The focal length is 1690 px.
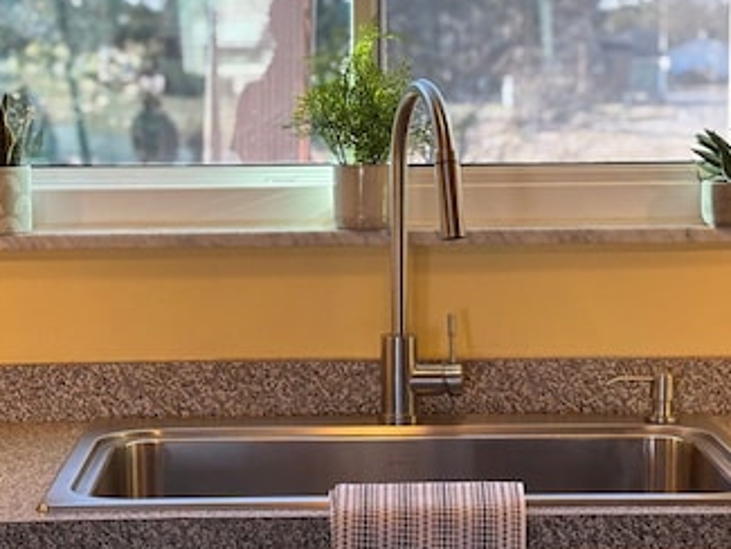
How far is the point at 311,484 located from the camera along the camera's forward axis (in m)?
2.21

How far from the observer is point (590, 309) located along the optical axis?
91.3 inches

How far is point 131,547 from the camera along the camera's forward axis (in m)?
1.79

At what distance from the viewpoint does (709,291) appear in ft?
7.61

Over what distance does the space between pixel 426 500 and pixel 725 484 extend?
17.2 inches

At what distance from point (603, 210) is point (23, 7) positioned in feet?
2.86

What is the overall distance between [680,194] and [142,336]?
30.9 inches

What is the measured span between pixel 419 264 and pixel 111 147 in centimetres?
48

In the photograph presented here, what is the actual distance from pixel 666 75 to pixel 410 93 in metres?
0.48

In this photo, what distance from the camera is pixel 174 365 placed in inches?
90.2

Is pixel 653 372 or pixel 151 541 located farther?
pixel 653 372

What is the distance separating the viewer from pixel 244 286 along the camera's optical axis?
2.31m

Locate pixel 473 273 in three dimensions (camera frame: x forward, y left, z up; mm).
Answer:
(2315, -148, 2)

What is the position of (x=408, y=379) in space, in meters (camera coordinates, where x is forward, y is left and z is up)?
(2.22, -0.06, -0.14)

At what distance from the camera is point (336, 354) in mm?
2314

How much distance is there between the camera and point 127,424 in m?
2.25

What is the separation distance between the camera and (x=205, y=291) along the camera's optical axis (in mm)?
2305

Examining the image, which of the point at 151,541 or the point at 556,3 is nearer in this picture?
the point at 151,541

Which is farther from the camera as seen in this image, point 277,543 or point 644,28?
point 644,28

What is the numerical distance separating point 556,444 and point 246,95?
670 millimetres

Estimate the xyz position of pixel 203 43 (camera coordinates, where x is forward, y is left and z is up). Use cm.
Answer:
(241, 23, 33)
